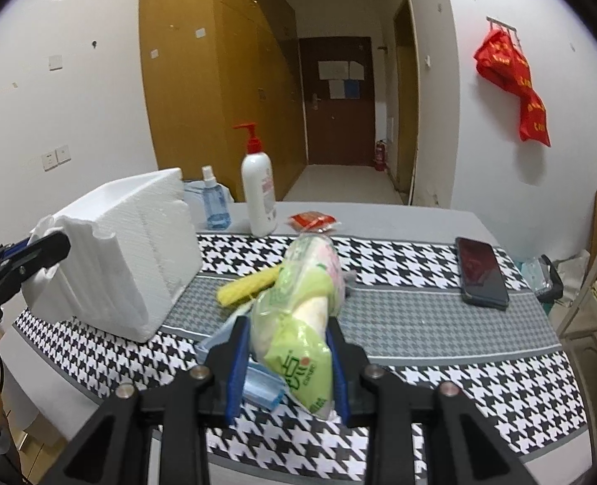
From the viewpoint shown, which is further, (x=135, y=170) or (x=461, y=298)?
(x=135, y=170)

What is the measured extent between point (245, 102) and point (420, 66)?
1.324m

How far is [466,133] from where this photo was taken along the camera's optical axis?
0.992 m

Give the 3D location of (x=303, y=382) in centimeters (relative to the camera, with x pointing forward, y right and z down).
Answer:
(8.2, 0.2, 5.0)

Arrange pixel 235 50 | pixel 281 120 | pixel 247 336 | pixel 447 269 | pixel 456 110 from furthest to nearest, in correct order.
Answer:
pixel 281 120 → pixel 235 50 → pixel 456 110 → pixel 447 269 → pixel 247 336

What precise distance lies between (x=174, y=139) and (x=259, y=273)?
1.523 m

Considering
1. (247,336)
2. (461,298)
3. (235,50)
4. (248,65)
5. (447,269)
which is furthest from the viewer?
(248,65)

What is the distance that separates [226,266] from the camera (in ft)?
1.258

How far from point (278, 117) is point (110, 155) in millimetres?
1678

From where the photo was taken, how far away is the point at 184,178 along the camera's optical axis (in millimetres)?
1568

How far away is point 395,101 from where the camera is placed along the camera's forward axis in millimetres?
2436

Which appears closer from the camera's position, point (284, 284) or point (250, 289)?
point (284, 284)

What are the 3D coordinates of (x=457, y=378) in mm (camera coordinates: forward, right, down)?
(191, 160, 131)

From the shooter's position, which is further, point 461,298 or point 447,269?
point 447,269

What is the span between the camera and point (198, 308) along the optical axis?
1.000ft

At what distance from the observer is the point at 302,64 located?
3094mm

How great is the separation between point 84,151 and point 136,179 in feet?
3.736

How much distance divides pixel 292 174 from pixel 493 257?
2841mm

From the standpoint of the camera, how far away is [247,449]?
15.4 centimetres

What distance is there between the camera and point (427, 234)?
0.430 m

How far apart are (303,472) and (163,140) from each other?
1.812 m

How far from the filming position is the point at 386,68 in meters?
2.716

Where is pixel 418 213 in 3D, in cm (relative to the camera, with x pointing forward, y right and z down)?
(50.4, 25.8, -6.4)
